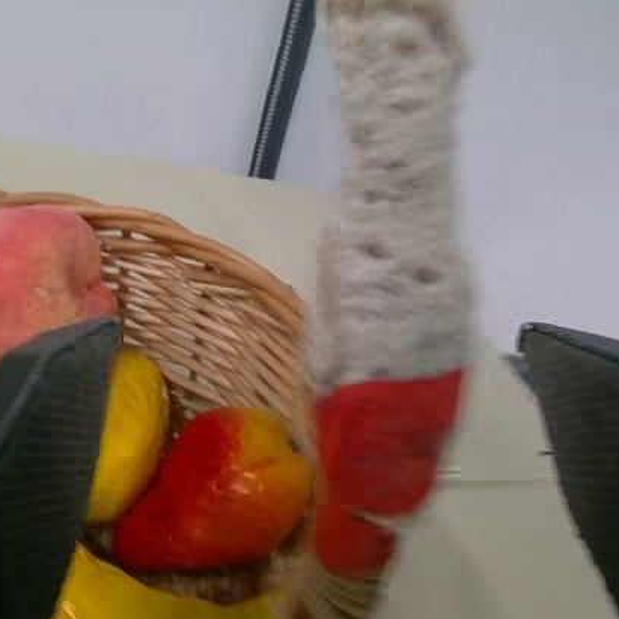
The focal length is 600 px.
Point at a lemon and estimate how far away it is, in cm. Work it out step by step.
Position in the image: (139, 405)
Edges: (120, 514), (147, 355)
Size in the image = √((147 - 120)² + (514 - 355)²) = 161 px
True size ≈ 5.9 cm
Depth = focal length × true size / size in the image = 600 × 5.9 / 161 = 22.0 cm
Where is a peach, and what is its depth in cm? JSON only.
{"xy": [18, 277], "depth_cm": 19.6}
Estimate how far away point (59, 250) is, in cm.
20.9
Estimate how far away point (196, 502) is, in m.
0.19
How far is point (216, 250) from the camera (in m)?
0.24
